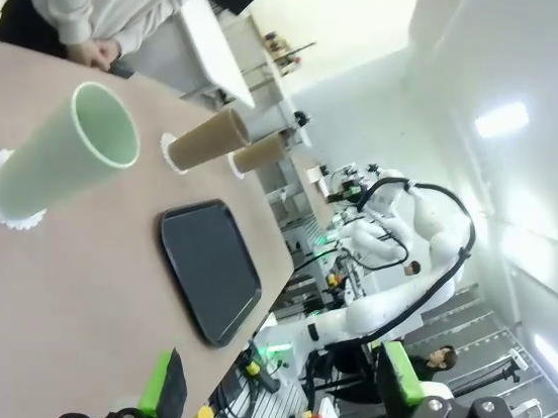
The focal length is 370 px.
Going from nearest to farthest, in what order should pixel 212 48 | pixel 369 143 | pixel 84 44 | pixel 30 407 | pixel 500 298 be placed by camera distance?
1. pixel 30 407
2. pixel 84 44
3. pixel 212 48
4. pixel 500 298
5. pixel 369 143

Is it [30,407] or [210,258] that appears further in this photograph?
[210,258]

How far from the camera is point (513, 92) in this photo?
2.563 m

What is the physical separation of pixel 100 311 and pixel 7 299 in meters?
0.133

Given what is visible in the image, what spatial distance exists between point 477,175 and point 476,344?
2144 millimetres

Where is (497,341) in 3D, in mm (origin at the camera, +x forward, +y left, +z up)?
(3859, -2788, -1647)

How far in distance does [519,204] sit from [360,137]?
273.7 cm

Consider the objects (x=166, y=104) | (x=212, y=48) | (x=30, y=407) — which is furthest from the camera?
(x=212, y=48)

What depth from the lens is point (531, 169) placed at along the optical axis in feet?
8.851

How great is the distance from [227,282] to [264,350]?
458 mm

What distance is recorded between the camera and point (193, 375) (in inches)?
20.31

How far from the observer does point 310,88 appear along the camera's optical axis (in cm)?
416.4

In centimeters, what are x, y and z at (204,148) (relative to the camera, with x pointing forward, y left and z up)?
(70.6, 14.5, 11.9)

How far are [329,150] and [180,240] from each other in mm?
5042

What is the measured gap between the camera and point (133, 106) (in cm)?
66.0

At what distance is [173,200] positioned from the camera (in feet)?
2.222

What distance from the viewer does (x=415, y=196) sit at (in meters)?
1.261

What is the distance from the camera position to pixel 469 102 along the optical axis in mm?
3472

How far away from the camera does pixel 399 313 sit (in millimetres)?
1006

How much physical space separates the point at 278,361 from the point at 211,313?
557 millimetres

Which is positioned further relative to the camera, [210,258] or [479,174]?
[479,174]

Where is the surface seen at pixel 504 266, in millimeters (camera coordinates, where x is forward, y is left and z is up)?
(3840, -2748, -666)

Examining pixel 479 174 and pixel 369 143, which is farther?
pixel 369 143
